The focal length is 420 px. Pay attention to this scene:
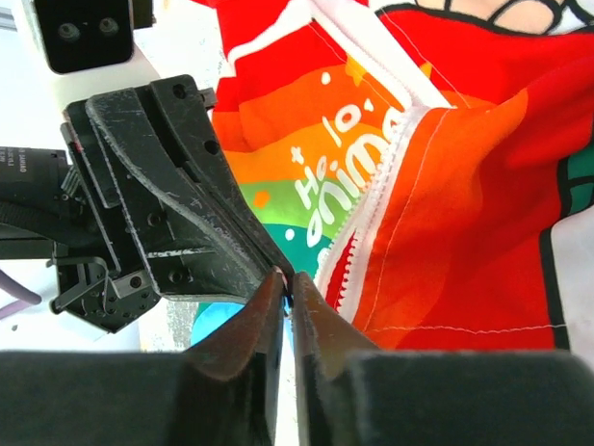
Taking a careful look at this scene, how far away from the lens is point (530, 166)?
17.3cm

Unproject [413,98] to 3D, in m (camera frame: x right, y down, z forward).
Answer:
(0.062, -0.066, 0.224)

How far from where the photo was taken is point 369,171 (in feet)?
0.812

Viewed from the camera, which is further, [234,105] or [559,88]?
[234,105]

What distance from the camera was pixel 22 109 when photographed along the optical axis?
77.9cm

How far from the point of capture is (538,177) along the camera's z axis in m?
0.175

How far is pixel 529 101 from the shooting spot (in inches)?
6.42

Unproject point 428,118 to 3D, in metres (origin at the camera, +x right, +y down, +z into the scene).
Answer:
(0.066, -0.052, 0.210)

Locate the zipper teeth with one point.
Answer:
(378, 198)

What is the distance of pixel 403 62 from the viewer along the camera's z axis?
0.227m

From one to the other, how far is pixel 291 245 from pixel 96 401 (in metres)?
0.271

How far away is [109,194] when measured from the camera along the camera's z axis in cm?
19.1

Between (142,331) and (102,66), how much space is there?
26.64 inches

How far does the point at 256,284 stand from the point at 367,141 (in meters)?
0.130

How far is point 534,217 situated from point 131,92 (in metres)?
0.185

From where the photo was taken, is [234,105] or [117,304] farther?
[234,105]

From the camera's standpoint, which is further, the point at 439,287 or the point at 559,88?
the point at 439,287

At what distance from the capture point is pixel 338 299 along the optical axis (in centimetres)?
23.4
